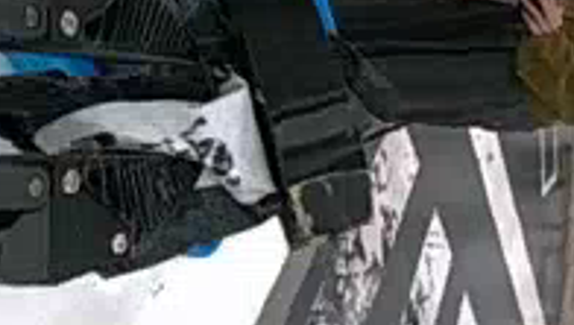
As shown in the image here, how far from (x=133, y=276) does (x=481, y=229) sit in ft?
12.253

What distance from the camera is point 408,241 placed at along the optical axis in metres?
3.006

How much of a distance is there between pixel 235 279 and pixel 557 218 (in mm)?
6457

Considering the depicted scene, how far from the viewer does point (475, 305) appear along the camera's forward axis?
3886 millimetres

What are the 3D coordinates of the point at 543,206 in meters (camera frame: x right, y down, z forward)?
(2.385, 0.425, 5.707)

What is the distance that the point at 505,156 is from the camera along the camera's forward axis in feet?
14.858

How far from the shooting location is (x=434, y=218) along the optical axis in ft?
10.754

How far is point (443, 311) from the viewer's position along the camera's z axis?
11.078 feet

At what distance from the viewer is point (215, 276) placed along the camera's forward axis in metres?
0.639

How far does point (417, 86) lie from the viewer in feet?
4.955

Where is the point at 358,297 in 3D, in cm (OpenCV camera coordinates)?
(29.1, 52.9, 256.3)

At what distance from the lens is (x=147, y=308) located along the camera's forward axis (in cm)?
56.5

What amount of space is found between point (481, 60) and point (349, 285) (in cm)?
128.7

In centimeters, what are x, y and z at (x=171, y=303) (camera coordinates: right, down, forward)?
(-9.6, 12.0, 58.8)

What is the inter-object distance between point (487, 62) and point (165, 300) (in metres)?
1.093

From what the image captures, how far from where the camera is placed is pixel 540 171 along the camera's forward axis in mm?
5662
